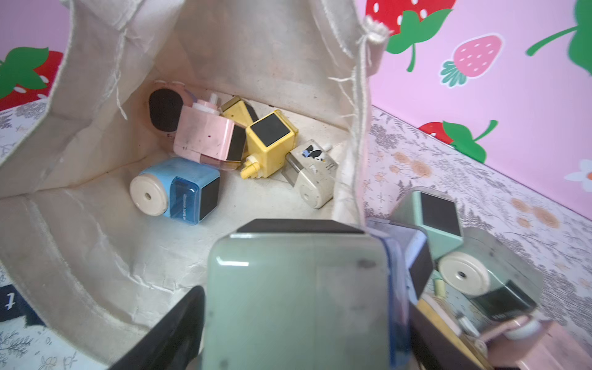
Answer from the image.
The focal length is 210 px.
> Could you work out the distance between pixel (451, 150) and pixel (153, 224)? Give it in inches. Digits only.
22.4
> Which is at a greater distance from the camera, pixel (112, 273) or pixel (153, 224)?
pixel (153, 224)
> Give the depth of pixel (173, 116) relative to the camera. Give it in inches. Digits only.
10.9
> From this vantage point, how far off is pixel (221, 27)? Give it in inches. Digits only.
9.3
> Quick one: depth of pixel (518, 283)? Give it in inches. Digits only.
8.8
